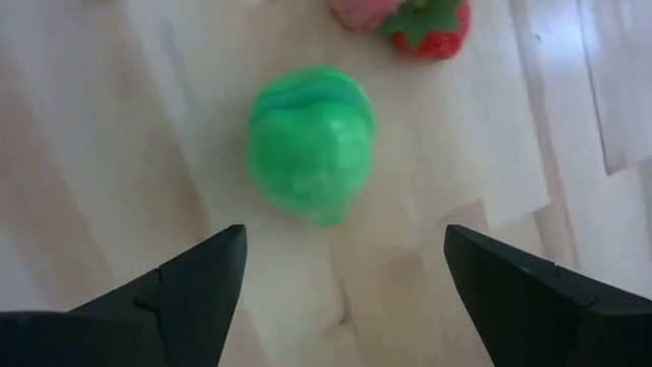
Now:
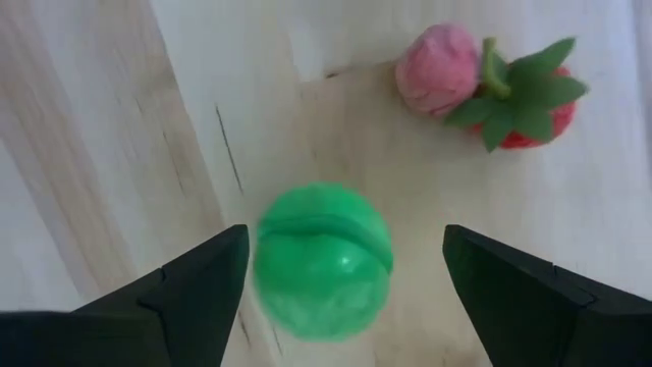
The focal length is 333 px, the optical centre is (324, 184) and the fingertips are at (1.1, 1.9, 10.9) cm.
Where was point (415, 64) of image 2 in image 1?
out of view
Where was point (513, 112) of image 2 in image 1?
[426, 18]
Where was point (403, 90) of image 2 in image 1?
[338, 6]
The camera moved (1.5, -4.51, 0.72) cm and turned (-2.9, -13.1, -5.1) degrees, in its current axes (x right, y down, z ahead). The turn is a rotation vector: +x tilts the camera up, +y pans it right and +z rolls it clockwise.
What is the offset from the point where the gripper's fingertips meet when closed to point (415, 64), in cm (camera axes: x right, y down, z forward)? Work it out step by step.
Match in image 1: out of view, so can't triangulate
Depth: about 11.1 cm
Right of the camera = (x - centre x) * depth / focal length = (415 - 324) * 11.1 / 333 = 3.0 cm
Down from the camera = (y - centre y) * depth / focal length = (64 - 184) * 11.1 / 333 = -4.0 cm
Offset = (right, down, depth) - fingertips = (3.0, -4.0, 11.1) - (1.1, 1.9, 10.9) = (1.9, -5.9, 0.2) cm
Between the fingers? no
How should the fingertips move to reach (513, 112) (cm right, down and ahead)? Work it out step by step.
Match in image 1: (426, 18)
Lens distortion: small
Without the rotation = (426, 18) rotated by (2.9, 13.1, 5.1) degrees = (540, -9)
Parallax in y = -9 - 112 = -121 px
Pixels from centre = -9 - 184 = -193 px
Depth = (focal length * move down - pixels from centre * move ahead) / parallax = (333 * (-4.51) - (-193) * 0.72) / (-121) = (-1501.83 - (-138.96)) / (-121) = -1362.87 / (-121) = 11.3 cm
Right of the camera = (x - centre x) * depth / focal length = (513 - 324) * 11.3 / 333 = 6.4 cm
Down from the camera = (y - centre y) * depth / focal length = (112 - 184) * 11.3 / 333 = -2.4 cm
Offset = (right, down, depth) - fingertips = (6.4, -2.4, 11.3) - (1.1, 1.9, 10.9) = (5.3, -4.3, 0.4) cm
Between the fingers? no
